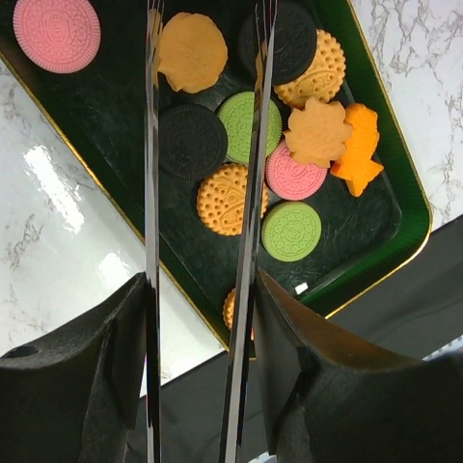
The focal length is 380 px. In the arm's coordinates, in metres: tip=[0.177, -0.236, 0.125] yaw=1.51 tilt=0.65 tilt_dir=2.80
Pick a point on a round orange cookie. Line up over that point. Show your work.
Round orange cookie: at (191, 50)
Spot straight below the gripper: (166, 218)
Error right in the picture ~ 0.013 m
Error up in the picture ~ 0.101 m
Picture right, in the arm's axes = (cos(yaw), sin(yaw)) = (cos(1.51), sin(1.51)) = (0.061, 0.998)
Picture up, in the arm's axes = (-sin(yaw), cos(yaw)) = (-0.998, 0.061)
Move = error right * picture right + error up * picture up = 0.013 * (0.061, 0.998) + 0.101 * (-0.998, 0.061) = (-0.100, 0.019) m
New position = tip + move = (0.177, -0.236) + (-0.100, 0.019) = (0.077, -0.217) m
Length of the move = sqrt((-0.100)**2 + 0.019**2) = 0.102 m
Lined up already (within 0.02 m)? 0.102 >= 0.02, so no
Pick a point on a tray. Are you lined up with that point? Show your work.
Tray: at (111, 106)
Spot straight below the gripper: (166, 218)
Error right in the picture ~ -0.032 m
Error up in the picture ~ 0.072 m
Picture right, in the arm's axes = (cos(yaw), sin(yaw)) = (cos(1.51), sin(1.51)) = (0.061, 0.998)
Picture up, in the arm's axes = (-sin(yaw), cos(yaw)) = (-0.998, 0.061)
Move = error right * picture right + error up * picture up = -0.032 * (0.061, 0.998) + 0.072 * (-0.998, 0.061) = (-0.074, -0.028) m
New position = tip + move = (0.177, -0.236) + (-0.074, -0.028) = (0.103, -0.264) m
Length of the move = sqrt((-0.074)**2 + (-0.028)**2) = 0.079 m
Lined up (within 0.02 m)? 0.079 >= 0.02, so no
